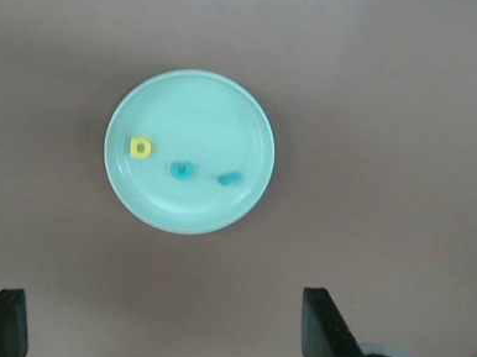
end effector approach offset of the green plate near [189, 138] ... 41 cm
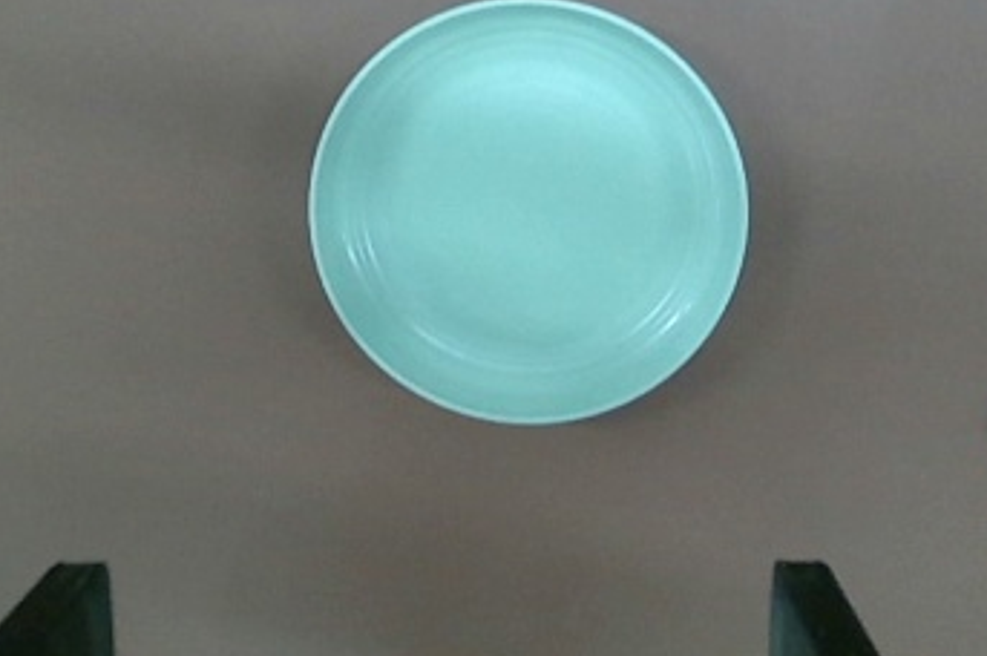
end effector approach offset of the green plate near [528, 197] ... 36 cm
